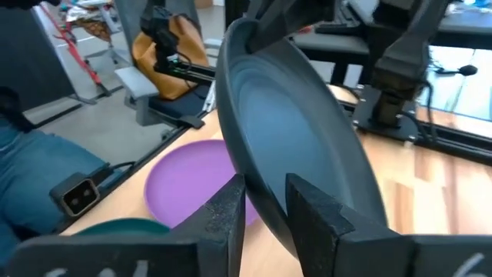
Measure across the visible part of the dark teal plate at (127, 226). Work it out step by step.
Actual size ≈ 9.8 cm
Opposite edges: (89, 227), (166, 226)
Apparent size = √((166 − 89)² + (227 − 226)²) = 77 px
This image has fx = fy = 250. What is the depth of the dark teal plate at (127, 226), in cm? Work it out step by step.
Depth = focal length × actual size / apparent size = 250 × 9.8 / 77 = 31.8 cm
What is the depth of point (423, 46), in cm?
42.0
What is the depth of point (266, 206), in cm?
10.6
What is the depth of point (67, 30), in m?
2.306
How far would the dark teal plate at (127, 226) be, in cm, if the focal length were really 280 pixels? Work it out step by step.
Depth = focal length × actual size / apparent size = 280 × 9.8 / 77 = 35.6 cm
